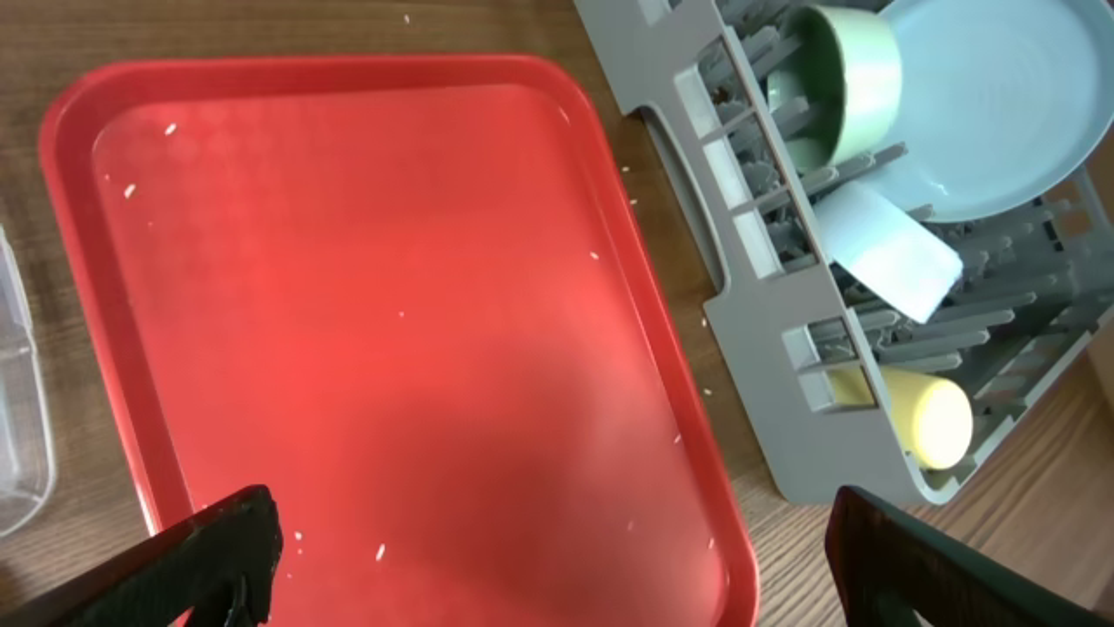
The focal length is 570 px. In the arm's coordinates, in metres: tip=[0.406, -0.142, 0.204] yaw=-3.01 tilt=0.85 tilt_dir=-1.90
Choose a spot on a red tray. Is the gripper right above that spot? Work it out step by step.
Red tray: pixel (385, 338)
Spot straight below the gripper: (360, 487)
Offset right in the image ≈ 0.005 m
Offset up in the image ≈ 0.076 m
Image right, in the arm's axes = (cos(yaw), sin(yaw)) = (cos(-3.01), sin(-3.01)) = (-0.991, -0.131)
Image up, in the arm's axes = (-sin(yaw), cos(yaw)) = (0.131, -0.991)
Move = offset right · image right + offset up · image up = 0.005 · (-0.991, -0.131) + 0.076 · (0.131, -0.991) = (0.005, -0.076) m
New position = tip + move = (0.406, -0.142) + (0.005, -0.076) = (0.411, -0.218) m
Length of the move = √(0.005² + (-0.076)²) = 0.076 m
Lined up (within 0.02 m)? 0.076 ≥ 0.02, so no
